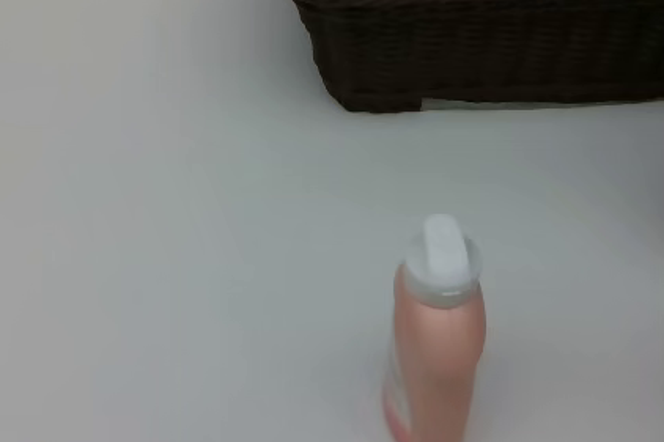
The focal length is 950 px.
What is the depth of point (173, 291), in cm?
45.7
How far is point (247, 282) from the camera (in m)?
0.461
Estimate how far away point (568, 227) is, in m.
0.490
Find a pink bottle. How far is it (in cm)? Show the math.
Location: (436, 348)
Edge pixels: (394, 337), (483, 345)
Size in the image = √((483 - 394)² + (345 - 337)²) = 89 px
Actual size ≈ 3.4 cm
Depth = focal length · actual size / size in the image = 950 · 3.4 / 89 = 36.3 cm
